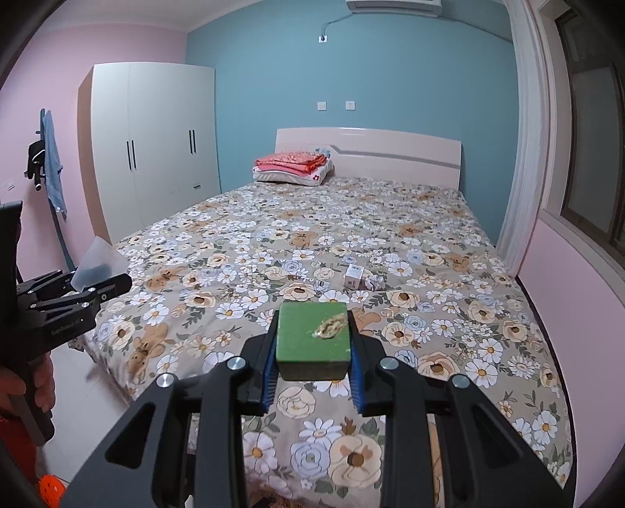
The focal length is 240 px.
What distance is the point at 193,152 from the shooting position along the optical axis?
7.109 feet

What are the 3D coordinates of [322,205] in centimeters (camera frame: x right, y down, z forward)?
(3.8, -30.9, 133.1)

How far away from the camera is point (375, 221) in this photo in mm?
1113

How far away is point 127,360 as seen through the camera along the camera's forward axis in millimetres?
385

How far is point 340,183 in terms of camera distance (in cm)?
186.0

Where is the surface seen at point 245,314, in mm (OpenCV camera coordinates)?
(-166, 128, 540)

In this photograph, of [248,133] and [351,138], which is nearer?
[351,138]

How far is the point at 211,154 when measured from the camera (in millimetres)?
2424

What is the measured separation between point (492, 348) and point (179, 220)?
145.1cm

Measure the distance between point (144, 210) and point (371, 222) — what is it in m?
2.013

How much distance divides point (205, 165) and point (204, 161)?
0.042m

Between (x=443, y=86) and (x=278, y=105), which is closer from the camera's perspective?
(x=443, y=86)

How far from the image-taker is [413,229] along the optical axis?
1026mm

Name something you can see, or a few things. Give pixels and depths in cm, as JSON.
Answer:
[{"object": "bed", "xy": [508, 352], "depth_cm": 38.4}, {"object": "small box", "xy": [354, 276], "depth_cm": 62.2}, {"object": "green block", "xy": [313, 340], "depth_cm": 9.3}]

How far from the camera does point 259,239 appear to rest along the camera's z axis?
3.006 feet

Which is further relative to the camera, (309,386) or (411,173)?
(411,173)

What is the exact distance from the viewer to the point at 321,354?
89 mm

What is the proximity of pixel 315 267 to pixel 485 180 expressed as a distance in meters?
1.865
